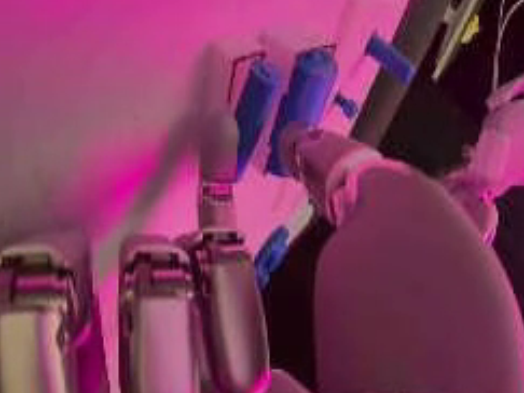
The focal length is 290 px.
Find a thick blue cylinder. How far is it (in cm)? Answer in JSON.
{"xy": [313, 78], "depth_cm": 12.8}
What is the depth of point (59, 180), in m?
0.087
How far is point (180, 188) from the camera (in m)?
0.148
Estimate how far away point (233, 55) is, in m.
0.111
